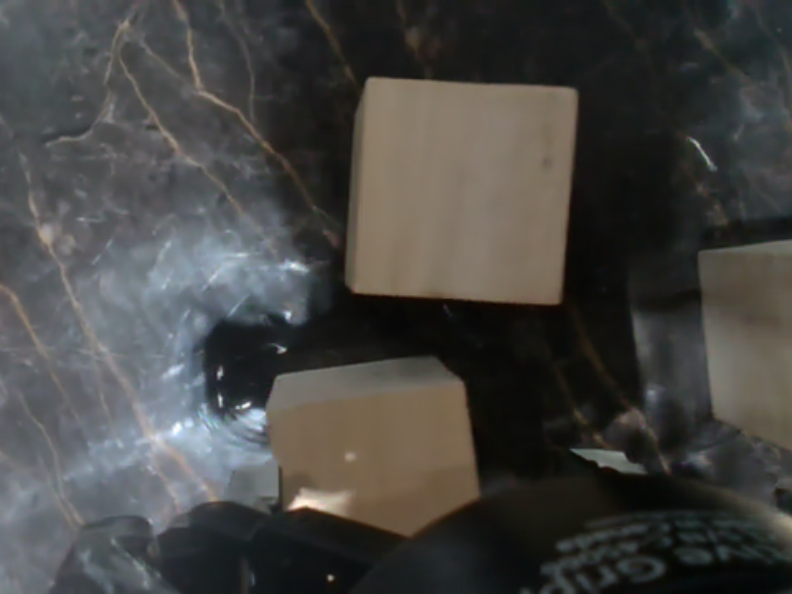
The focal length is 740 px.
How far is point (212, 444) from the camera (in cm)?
27.2
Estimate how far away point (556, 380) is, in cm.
26.9
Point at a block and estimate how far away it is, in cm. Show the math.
Position in the image: (464, 147)
Edge pixels: (352, 184), (568, 197)
Apparent span = √((568 - 352)² + (197 - 184)²) = 216 px
Physical span ≈ 6.0 cm
Depth = focal length · physical span / apparent span = 740 · 6.0 / 216 = 20.6 cm
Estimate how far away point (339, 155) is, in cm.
26.6
